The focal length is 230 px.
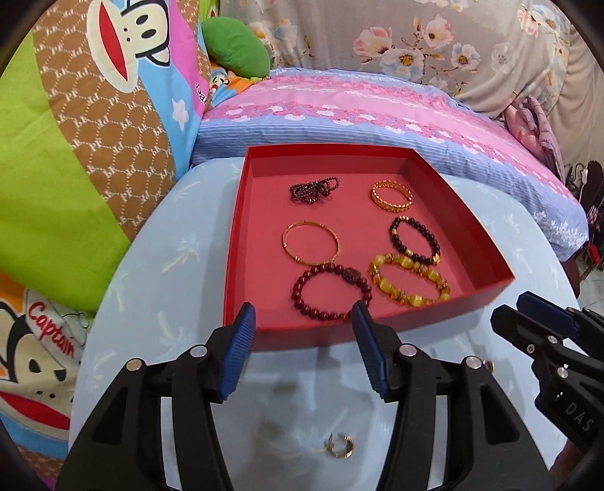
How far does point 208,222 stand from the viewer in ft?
0.83

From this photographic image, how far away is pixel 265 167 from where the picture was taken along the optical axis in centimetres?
30.2

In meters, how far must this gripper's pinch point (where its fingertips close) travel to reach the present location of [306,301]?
0.06

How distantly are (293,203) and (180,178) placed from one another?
0.699ft

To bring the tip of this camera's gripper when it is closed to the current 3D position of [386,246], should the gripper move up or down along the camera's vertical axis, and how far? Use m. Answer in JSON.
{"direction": "up", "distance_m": 0.034}

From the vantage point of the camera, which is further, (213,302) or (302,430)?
(213,302)

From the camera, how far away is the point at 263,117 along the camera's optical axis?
39.1 cm

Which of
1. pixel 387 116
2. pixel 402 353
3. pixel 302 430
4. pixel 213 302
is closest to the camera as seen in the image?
pixel 402 353

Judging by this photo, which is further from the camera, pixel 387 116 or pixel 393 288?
pixel 387 116

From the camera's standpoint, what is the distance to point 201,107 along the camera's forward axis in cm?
38.5

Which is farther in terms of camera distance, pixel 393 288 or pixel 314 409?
pixel 393 288

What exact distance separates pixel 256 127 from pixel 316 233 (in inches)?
10.14

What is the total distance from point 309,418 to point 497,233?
33.6 centimetres

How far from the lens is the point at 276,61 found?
0.83 m

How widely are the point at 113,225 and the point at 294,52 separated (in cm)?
107.9

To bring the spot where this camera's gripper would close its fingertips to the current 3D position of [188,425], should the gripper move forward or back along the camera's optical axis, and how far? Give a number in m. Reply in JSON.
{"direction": "back", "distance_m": 0.088}

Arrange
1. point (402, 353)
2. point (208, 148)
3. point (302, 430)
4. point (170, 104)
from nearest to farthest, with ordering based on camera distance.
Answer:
point (402, 353) < point (302, 430) < point (170, 104) < point (208, 148)

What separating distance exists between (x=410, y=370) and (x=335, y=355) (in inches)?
4.07

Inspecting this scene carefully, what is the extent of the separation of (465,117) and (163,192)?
3.387 ft

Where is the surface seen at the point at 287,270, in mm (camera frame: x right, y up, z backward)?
(-13, -23, -210)

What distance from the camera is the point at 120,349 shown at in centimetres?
14.4

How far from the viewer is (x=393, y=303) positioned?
18.7 centimetres

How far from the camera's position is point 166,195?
0.29 meters

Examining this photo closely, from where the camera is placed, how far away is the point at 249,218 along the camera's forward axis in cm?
25.5

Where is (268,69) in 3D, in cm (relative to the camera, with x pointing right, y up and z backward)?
(-13.2, 69.6, -71.9)

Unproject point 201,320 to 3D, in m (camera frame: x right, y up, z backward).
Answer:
(-0.084, -0.062, -0.175)

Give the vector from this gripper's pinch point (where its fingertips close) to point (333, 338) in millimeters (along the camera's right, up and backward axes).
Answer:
(22, -29, -19)
